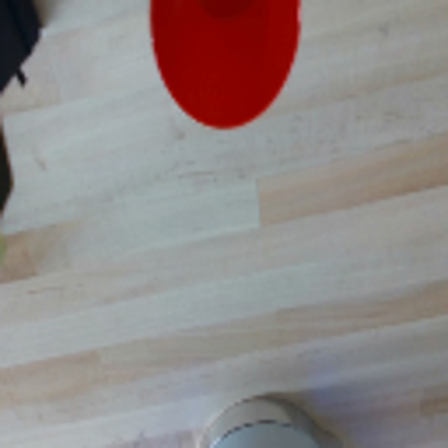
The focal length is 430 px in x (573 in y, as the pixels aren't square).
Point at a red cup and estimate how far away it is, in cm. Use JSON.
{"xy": [225, 57], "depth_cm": 25.5}
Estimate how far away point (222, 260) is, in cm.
36.6
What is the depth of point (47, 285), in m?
0.371
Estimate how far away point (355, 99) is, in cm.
31.0
